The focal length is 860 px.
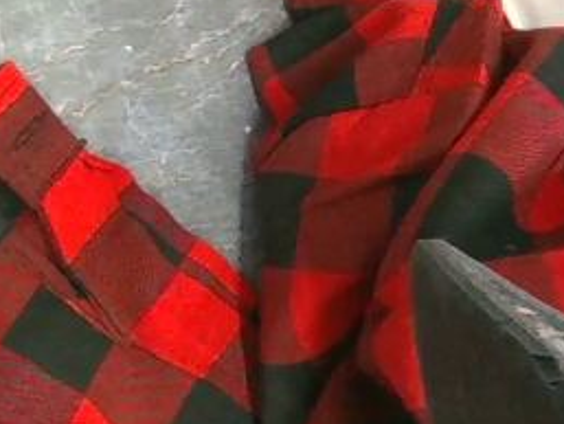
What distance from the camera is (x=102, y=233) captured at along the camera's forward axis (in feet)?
0.999

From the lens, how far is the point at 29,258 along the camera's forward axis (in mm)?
285

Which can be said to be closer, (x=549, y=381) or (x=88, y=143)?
(x=549, y=381)

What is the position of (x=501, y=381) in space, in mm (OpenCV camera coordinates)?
(26, 20, 109)

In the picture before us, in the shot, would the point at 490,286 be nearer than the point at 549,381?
No

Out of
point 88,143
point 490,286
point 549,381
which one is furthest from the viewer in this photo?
point 88,143

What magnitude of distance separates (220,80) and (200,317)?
0.317 ft

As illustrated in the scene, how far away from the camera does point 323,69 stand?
34.0 centimetres

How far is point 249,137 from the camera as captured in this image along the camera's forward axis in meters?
0.357

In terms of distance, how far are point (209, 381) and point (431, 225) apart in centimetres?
11.6

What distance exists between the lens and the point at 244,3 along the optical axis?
362 mm

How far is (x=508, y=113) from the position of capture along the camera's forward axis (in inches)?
10.89

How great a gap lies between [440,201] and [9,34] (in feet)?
0.518

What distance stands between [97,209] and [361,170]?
94 mm

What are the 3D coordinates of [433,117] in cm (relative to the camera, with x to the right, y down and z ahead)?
(5.0, -3.2, 28.9)

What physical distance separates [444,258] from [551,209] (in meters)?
0.147

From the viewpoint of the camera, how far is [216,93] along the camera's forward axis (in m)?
0.348

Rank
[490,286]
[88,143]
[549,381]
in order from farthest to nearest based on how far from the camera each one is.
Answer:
[88,143] → [490,286] → [549,381]

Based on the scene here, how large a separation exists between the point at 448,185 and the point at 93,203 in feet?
0.404

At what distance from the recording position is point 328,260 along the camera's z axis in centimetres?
30.1

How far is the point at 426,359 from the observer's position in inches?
5.63

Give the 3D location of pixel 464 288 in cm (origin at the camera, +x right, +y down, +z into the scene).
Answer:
(2.5, 1.1, 12.3)
